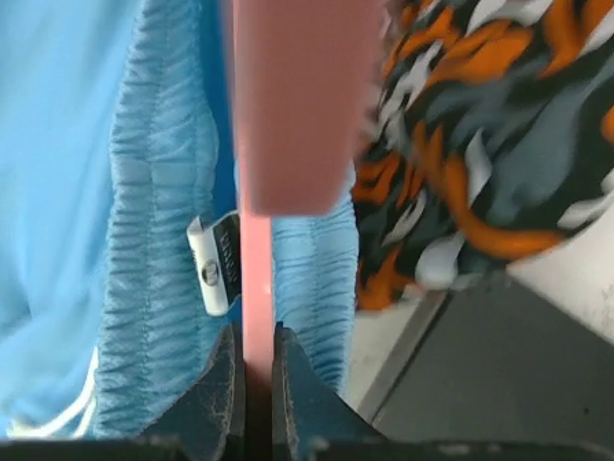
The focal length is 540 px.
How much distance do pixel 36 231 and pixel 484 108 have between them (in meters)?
0.258

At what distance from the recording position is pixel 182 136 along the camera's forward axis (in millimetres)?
173

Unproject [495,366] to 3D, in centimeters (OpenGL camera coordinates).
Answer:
(17.8, -13.0, -51.6)

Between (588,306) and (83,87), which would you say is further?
(588,306)

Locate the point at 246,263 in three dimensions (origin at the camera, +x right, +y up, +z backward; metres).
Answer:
(-0.013, -0.007, -0.112)

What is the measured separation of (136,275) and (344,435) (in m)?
0.103

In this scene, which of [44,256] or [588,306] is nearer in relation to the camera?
[44,256]

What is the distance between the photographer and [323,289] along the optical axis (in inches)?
6.36

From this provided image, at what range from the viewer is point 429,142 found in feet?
0.816

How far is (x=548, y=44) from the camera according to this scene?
0.792ft

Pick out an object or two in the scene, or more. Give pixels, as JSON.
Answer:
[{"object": "pink hanger", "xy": [307, 68]}]

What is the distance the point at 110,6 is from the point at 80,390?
22.0 centimetres

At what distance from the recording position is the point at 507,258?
0.712 feet

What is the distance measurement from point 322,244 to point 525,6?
0.198 metres

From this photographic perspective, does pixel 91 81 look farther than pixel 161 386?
Yes

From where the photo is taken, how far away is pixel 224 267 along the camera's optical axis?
0.535 ft

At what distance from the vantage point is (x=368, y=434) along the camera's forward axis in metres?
0.077

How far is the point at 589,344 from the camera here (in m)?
0.536
